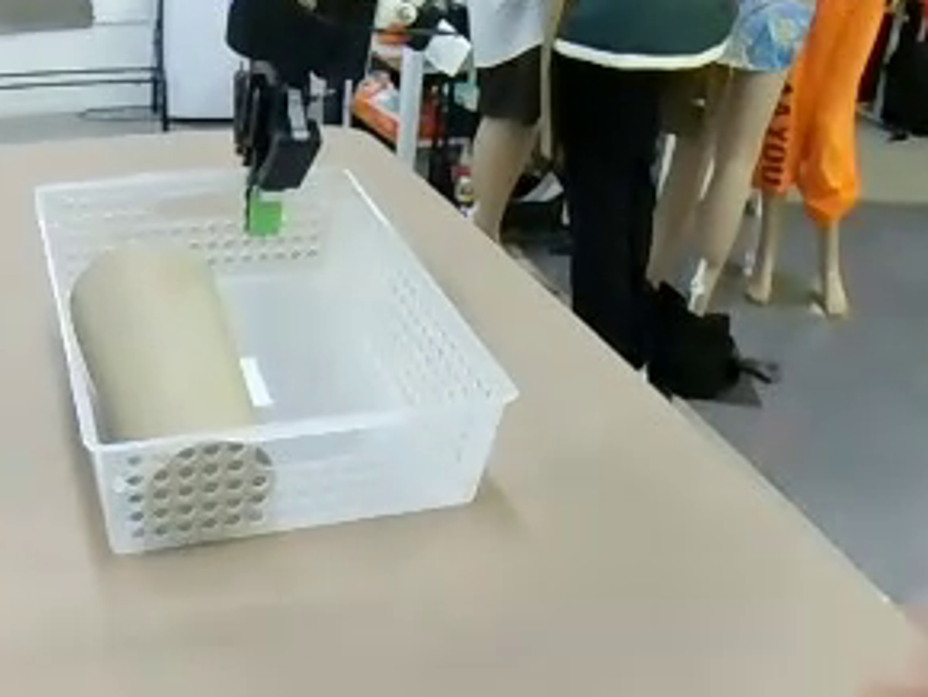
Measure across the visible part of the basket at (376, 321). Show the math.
Physical size ≈ 20.9 cm
Edge pixels: (70, 373), (460, 315)
Size in the image = √((460 - 70)² + (373 - 315)²) = 394 px
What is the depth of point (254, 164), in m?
0.702
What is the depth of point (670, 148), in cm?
256.3
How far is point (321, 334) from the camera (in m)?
0.773
